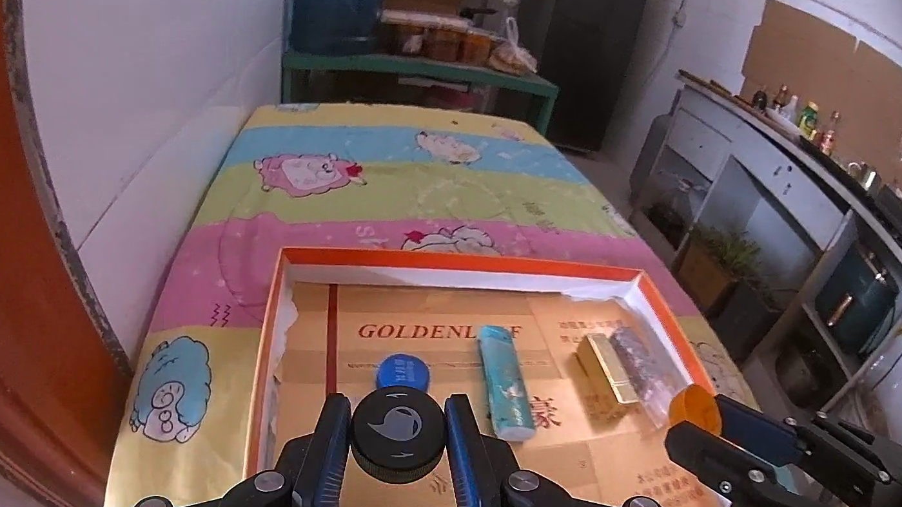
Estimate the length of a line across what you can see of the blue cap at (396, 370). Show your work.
Real size ≈ 3.0 cm
Edge pixels: (376, 369), (430, 374)
Apparent size = √((430 - 376)² + (374 - 369)²) = 54 px
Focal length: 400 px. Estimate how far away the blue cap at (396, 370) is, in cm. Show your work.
Distance = focal length · real size / apparent size = 400 · 3.0 / 54 = 22.2 cm
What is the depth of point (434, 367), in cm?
24.2
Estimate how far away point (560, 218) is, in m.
0.415
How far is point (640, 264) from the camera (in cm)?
37.9
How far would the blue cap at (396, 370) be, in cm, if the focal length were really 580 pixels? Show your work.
Distance = focal length · real size / apparent size = 580 · 3.0 / 54 = 32.2 cm
